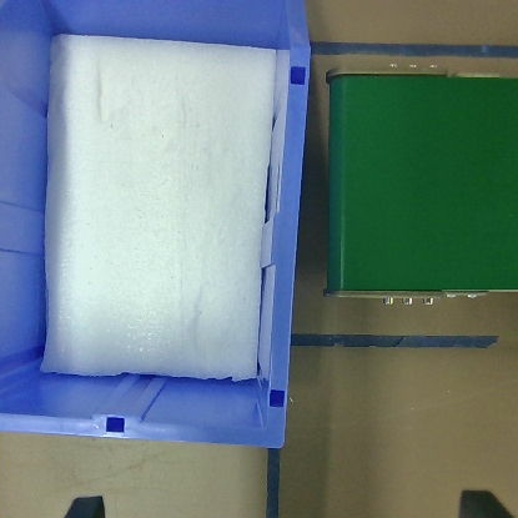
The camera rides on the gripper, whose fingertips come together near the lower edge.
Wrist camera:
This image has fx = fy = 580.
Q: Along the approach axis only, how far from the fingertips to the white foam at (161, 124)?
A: 0.300 m forward.
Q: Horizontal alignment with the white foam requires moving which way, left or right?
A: Going by the photo, left.
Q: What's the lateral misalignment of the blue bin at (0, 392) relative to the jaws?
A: It comes to 0.168 m to the left.
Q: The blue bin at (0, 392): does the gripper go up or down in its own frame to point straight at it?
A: Shift down.
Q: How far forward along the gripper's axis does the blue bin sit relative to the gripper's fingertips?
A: About 0.219 m.
